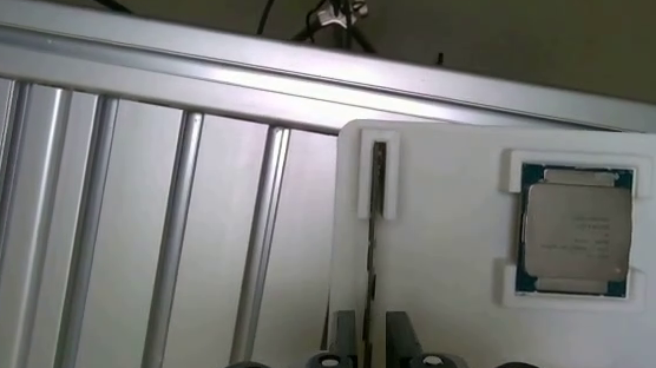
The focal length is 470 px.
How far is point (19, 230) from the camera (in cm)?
20.9
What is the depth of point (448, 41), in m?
1.057
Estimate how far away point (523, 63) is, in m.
1.054
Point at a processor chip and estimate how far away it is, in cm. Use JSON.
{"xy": [576, 232], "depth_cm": 18.6}
